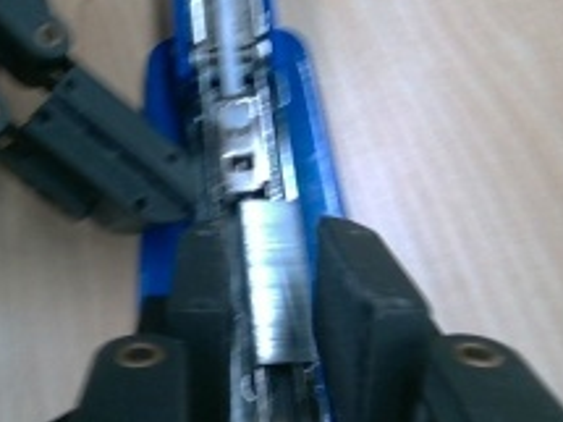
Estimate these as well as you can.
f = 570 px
So how far away from us is the staple strip @ (276, 279) in this picture? 99 mm.
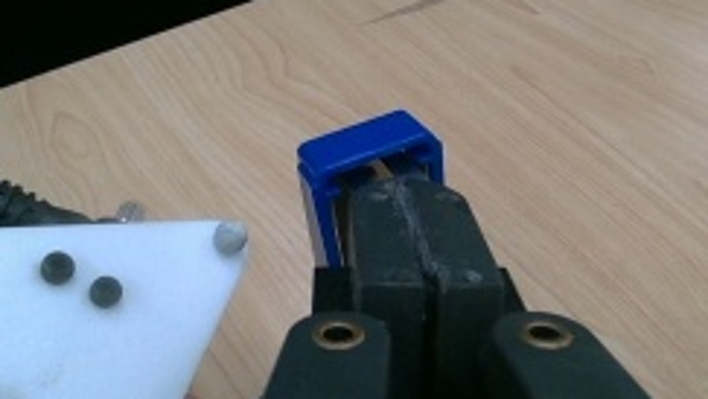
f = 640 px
So how far away from us is the surface at (493, 1) in this picture? 408 mm.
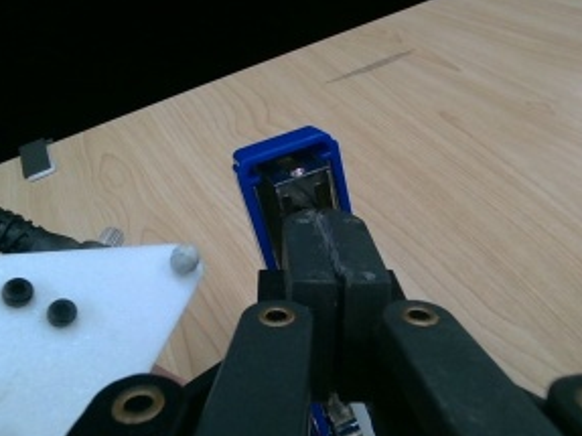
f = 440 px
So how far away from us is the surface at (112, 104) in this picture? 614 mm.
